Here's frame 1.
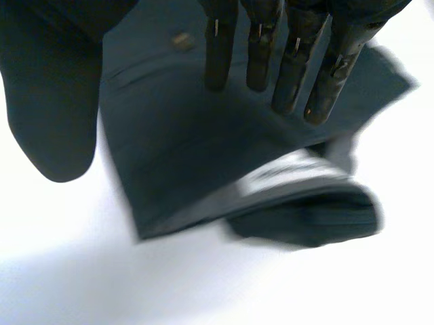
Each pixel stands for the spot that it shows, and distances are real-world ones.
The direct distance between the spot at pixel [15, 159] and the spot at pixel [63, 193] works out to 2.9 inches.
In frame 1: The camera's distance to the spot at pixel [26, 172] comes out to 13.2 inches.
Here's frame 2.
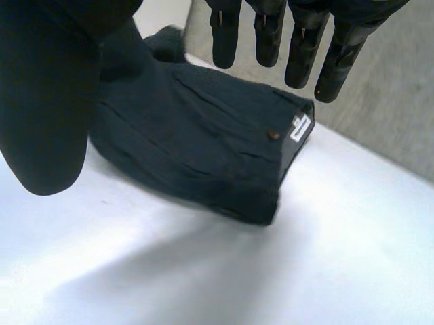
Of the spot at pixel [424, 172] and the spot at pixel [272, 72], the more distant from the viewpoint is the spot at pixel [272, 72].
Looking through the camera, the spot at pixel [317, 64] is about 24.6 inches away.
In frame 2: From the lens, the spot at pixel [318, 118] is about 25.4 inches away.
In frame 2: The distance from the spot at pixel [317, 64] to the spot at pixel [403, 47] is 6.6 inches.
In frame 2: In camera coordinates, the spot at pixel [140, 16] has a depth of 30.0 inches.
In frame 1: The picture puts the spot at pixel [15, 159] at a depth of 13.3 inches.
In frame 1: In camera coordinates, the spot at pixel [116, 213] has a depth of 13.8 inches.
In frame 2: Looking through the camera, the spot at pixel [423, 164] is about 20.7 inches away.
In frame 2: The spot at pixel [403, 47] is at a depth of 20.1 inches.
